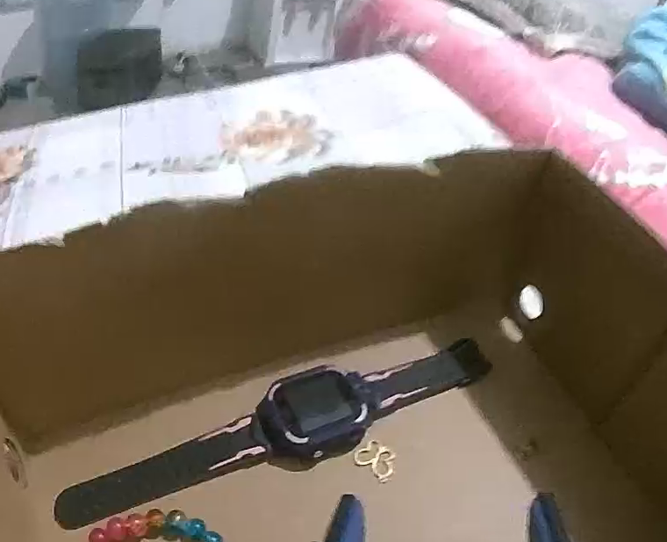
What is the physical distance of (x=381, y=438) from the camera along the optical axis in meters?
0.247

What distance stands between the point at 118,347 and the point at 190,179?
220mm

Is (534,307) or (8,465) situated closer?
(8,465)

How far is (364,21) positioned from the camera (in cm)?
75.9

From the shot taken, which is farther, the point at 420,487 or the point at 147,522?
the point at 420,487

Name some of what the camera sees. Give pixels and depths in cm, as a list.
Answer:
- dark purple smartwatch [304, 416]: 23.9 cm
- floral tiled cloth [164, 144]: 45.9 cm
- open cardboard box [269, 258]: 23.1 cm
- small gold charm [379, 460]: 23.8 cm

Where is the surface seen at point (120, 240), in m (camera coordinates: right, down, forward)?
(-0.081, -0.014, 0.193)

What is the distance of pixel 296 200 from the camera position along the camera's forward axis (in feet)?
0.719

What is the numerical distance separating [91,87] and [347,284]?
153.4 centimetres

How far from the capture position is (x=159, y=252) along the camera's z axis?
20.4cm

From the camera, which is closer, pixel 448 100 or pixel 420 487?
pixel 420 487

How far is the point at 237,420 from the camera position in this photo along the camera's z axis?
0.245 metres

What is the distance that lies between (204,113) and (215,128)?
0.133ft

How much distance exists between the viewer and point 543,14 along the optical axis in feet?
2.211

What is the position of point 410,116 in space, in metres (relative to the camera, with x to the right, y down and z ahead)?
(0.067, -0.149, 0.498)

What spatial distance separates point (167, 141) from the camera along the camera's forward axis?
1.517 ft

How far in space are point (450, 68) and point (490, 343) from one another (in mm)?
406

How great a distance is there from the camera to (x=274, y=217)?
0.719 ft
